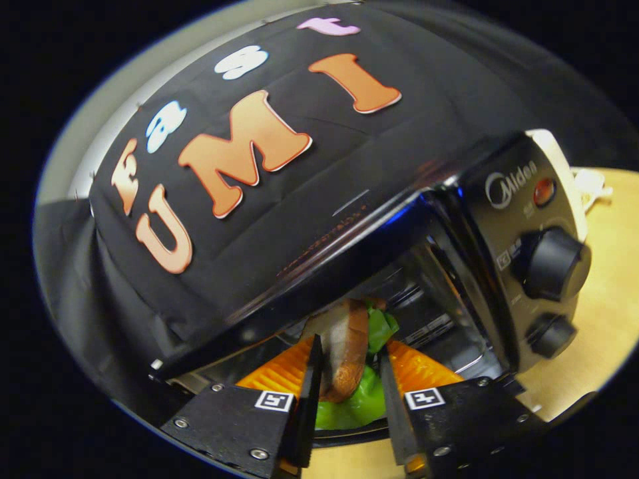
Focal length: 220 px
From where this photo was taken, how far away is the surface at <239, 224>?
56.2 cm
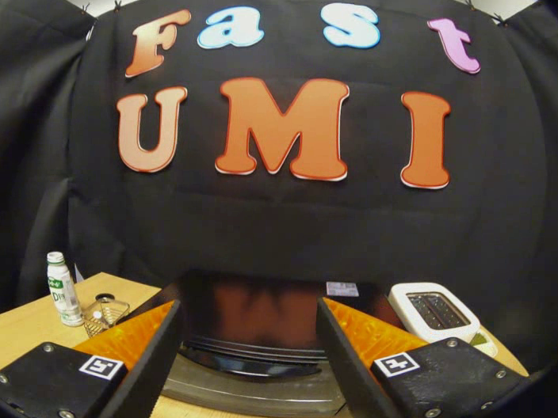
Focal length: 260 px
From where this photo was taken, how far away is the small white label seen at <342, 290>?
35.8 cm
